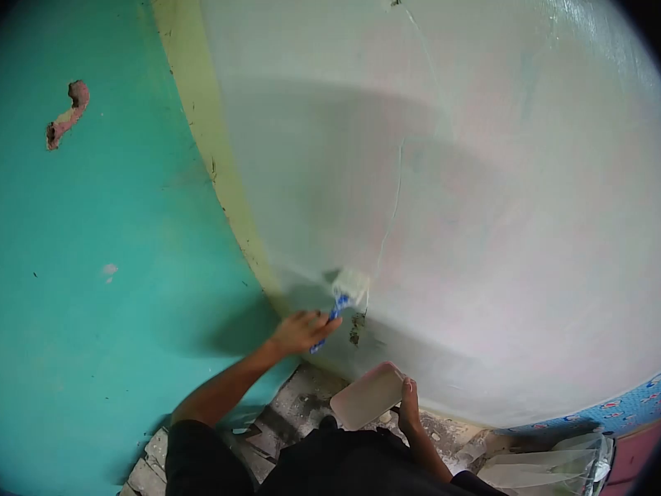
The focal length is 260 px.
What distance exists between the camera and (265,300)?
0.908 m

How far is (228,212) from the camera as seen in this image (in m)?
0.586

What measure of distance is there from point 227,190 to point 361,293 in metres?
0.359

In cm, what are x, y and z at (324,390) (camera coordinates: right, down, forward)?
(-2.8, 89.7, 142.8)

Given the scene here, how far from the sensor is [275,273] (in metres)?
0.721

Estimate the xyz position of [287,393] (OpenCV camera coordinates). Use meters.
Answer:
(-0.261, 0.921, 1.412)

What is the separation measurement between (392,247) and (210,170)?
1.264ft

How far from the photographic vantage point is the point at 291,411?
1.343m

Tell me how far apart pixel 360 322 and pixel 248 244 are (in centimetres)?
37.4

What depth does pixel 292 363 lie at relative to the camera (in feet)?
4.833

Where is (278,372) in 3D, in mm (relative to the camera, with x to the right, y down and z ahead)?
(-297, 726, 1331)

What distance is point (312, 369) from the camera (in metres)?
1.500

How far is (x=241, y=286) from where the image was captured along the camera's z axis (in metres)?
0.734

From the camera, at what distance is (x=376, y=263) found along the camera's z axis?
0.458 metres

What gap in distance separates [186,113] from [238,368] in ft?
1.661

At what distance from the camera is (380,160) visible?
0.990 feet

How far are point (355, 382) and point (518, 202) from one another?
51.5 centimetres
